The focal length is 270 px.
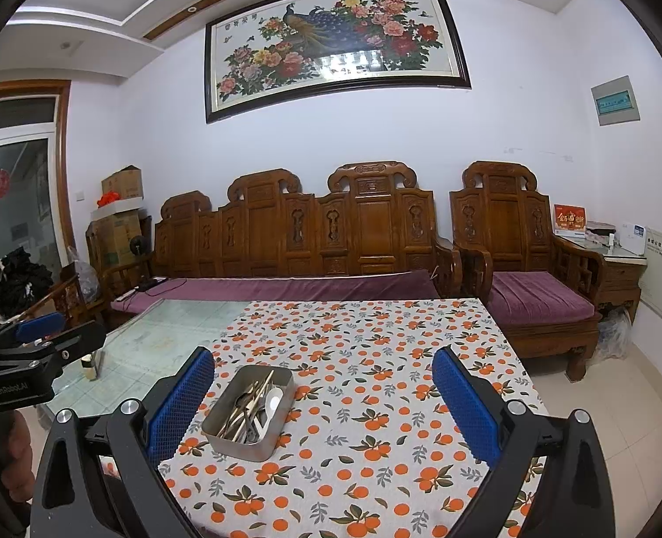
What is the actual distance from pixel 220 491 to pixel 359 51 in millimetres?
2023

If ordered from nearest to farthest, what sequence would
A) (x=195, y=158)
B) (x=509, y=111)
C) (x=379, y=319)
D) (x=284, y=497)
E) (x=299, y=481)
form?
(x=284, y=497) → (x=299, y=481) → (x=379, y=319) → (x=509, y=111) → (x=195, y=158)

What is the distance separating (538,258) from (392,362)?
1.335m

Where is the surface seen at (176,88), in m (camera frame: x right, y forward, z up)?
(-1.256, 1.581, 1.506)

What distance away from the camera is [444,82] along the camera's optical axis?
4.090 feet

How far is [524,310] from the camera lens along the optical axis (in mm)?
869

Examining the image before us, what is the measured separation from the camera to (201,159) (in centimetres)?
172.5

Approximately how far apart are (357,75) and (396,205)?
2.851ft

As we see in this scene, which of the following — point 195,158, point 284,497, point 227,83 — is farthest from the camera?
point 195,158

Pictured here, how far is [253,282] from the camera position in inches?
61.80

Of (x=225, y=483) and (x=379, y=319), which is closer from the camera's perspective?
(x=225, y=483)

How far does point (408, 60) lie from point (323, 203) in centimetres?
110.3

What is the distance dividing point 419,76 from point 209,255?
6.062 feet

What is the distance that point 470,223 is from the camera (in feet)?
4.610

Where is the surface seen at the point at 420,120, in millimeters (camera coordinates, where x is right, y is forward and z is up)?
(537, 1368, 884)

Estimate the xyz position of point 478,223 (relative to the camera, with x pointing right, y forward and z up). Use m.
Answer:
(0.860, 1.391, 0.270)

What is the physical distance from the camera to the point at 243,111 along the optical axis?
156.0cm

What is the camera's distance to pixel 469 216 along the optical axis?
140.4 centimetres

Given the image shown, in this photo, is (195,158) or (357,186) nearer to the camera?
(357,186)

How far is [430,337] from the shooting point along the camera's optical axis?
2.210 feet

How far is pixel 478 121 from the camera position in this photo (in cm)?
128.0

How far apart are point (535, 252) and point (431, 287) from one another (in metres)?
0.767

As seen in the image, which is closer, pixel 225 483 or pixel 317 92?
pixel 225 483
